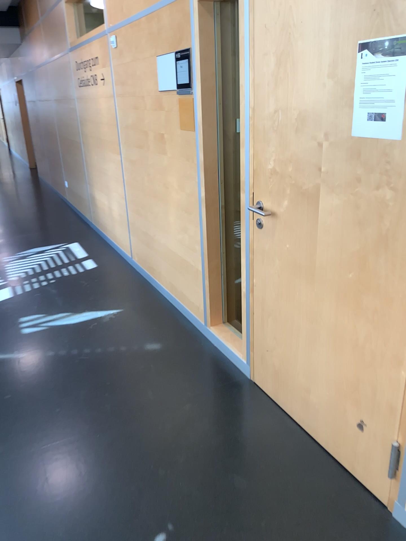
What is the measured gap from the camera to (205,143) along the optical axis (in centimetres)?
263

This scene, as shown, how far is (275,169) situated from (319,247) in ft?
1.38

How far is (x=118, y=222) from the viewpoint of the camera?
4.58 m

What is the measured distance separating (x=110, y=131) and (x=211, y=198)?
2.00 meters

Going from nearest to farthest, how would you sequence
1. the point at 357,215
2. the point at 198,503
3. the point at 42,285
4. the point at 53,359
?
the point at 357,215
the point at 198,503
the point at 53,359
the point at 42,285

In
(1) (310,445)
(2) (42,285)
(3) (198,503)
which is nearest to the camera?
(3) (198,503)

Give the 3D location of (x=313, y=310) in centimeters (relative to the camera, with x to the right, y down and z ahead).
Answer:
(48, 20, 196)

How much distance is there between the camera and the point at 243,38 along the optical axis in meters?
2.00

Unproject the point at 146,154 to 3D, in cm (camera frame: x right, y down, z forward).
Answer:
(-43, -84, 346)

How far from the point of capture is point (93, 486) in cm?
192

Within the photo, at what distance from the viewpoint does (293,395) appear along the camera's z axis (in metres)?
2.22

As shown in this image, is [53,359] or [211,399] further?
[53,359]

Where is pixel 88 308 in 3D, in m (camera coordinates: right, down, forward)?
(-0.89, 0.35, 3.55)

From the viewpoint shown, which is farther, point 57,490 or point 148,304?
point 148,304

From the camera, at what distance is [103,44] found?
3.99m

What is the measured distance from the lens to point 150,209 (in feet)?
11.8

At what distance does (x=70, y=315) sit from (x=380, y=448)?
244 centimetres

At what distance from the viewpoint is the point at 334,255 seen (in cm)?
176

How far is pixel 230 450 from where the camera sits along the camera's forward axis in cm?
208

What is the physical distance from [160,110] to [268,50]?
132cm

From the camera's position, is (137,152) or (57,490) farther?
(137,152)

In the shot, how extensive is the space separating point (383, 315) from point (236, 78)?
1350 mm

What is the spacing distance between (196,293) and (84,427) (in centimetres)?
119
